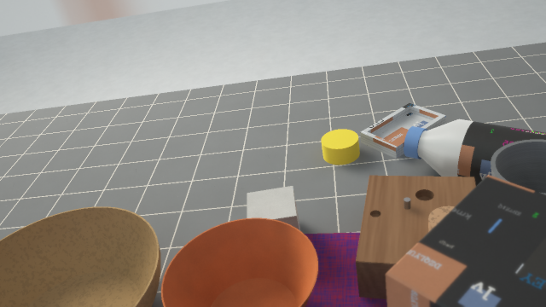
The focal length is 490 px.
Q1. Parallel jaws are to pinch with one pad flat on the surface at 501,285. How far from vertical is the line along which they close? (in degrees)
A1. 0

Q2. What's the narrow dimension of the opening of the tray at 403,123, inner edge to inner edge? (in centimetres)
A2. 4.0

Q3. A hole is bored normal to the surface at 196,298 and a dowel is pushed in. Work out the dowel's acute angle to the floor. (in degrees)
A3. 25

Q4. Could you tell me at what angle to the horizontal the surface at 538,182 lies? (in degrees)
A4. 82

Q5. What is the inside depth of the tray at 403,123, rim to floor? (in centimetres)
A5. 0.9

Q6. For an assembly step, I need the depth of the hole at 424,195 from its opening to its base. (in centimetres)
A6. 0.8

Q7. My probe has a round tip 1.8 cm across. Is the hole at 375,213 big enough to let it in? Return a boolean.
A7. false

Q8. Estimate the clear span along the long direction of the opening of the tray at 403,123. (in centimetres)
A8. 7.1

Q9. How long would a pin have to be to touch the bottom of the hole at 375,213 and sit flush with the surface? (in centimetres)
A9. 0.4

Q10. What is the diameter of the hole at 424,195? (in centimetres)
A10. 1.4

